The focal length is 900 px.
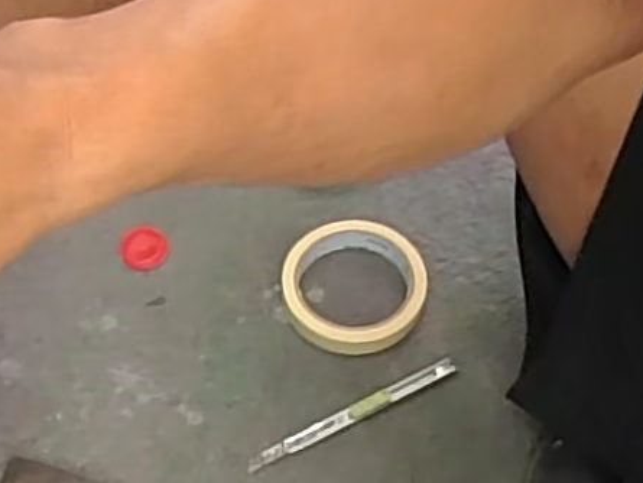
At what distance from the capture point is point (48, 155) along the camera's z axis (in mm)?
222

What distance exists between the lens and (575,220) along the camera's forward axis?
1.613 ft

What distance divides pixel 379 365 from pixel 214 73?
37.4 centimetres

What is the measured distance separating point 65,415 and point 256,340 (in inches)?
5.39

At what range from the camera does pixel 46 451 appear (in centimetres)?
54.9

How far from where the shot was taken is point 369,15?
277 millimetres

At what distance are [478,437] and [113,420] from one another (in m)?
0.237

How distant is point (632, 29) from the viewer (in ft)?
1.080

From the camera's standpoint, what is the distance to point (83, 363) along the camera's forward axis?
0.586m

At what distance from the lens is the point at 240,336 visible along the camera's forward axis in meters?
0.605

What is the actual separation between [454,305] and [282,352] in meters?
0.123

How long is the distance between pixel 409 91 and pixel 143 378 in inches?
13.93

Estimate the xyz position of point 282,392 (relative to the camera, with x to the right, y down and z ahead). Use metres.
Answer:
(-0.027, 0.101, 0.580)

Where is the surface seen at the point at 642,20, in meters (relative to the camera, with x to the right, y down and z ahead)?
(0.106, -0.071, 0.327)

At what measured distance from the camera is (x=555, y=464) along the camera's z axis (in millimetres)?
533

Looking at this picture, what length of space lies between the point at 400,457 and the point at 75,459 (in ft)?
0.682

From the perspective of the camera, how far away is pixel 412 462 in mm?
559

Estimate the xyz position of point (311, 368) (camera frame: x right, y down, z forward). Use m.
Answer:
(-0.008, 0.086, 0.593)
